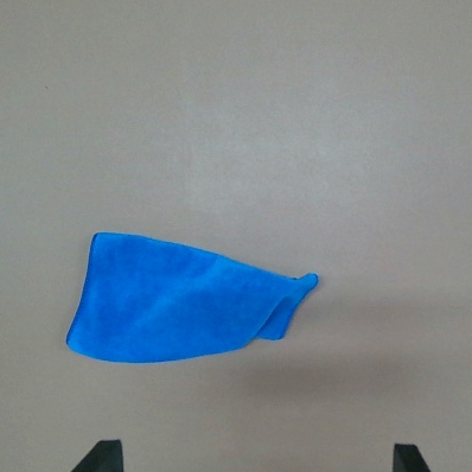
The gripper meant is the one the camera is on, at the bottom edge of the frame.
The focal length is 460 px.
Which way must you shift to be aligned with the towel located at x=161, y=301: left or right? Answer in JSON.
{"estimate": "left"}
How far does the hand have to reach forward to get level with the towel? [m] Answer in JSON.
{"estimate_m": 0.399}
